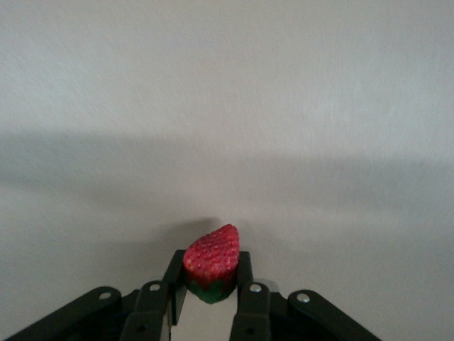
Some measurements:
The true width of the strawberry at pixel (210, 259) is 27 mm.
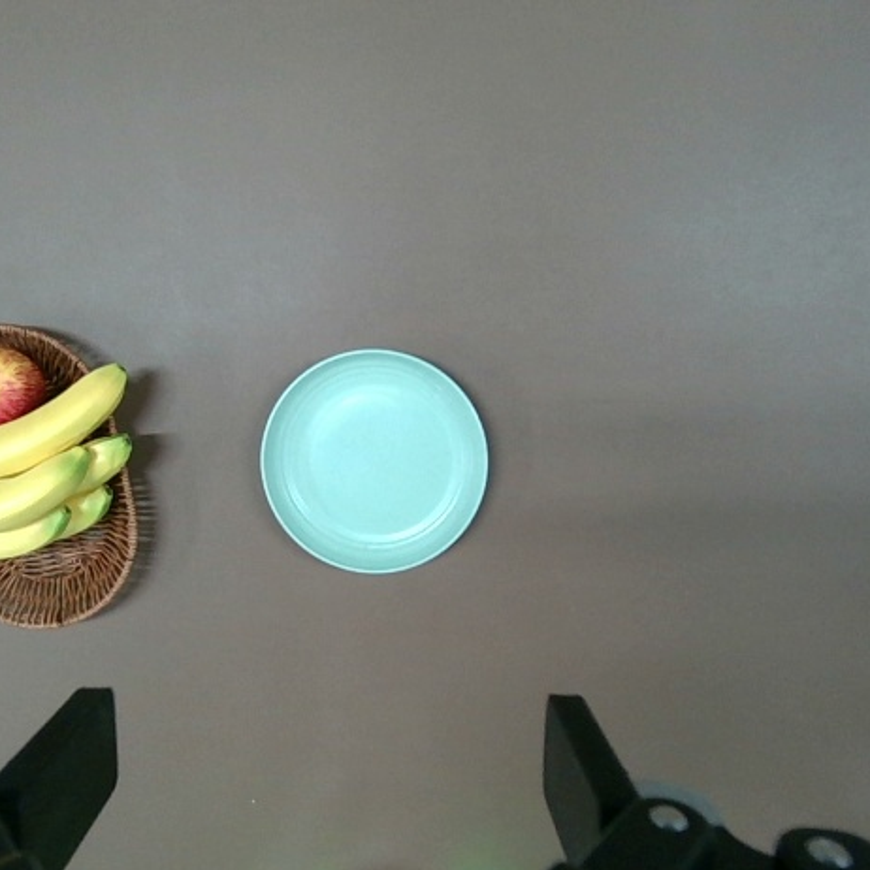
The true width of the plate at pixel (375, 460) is 199 mm.
